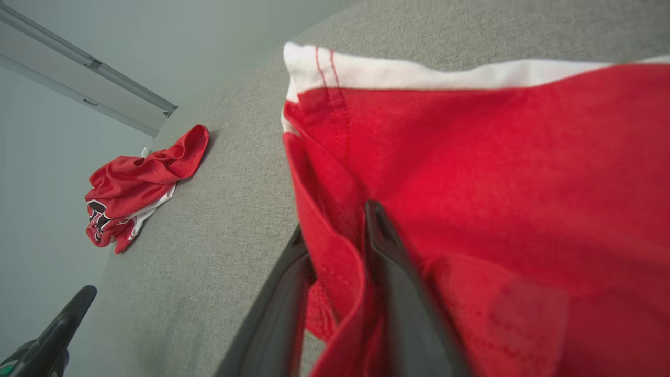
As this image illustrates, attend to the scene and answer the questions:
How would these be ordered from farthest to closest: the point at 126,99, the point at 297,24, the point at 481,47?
1. the point at 126,99
2. the point at 297,24
3. the point at 481,47

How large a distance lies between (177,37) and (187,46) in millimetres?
29

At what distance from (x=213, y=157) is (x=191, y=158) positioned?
0.097ft

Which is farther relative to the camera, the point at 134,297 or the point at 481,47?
the point at 134,297

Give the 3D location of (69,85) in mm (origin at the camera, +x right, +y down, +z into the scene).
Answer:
(-693, -263, 635)

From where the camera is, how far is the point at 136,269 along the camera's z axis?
30.7cm

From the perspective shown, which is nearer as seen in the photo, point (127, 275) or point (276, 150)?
point (276, 150)

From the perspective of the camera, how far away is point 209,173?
28.0 centimetres

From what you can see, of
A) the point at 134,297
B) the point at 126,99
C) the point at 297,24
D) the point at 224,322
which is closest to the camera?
the point at 224,322

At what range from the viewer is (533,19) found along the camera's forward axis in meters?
0.135

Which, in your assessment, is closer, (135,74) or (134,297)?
(134,297)

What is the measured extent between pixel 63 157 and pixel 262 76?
680mm

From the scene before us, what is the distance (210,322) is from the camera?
20.0cm

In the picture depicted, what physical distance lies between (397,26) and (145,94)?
86.9 centimetres

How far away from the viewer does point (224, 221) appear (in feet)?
0.766

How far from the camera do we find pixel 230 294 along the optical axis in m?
0.197

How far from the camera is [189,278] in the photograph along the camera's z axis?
23.5cm

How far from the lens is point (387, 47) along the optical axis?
7.50 inches

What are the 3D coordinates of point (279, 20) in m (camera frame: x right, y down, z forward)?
(-0.121, -0.359, 0.550)

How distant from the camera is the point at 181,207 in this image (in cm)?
28.8

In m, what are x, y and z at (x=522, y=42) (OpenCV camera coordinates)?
(0.101, -0.077, 0.134)

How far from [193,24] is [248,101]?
1.466ft

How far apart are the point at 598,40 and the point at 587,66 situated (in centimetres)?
2.4
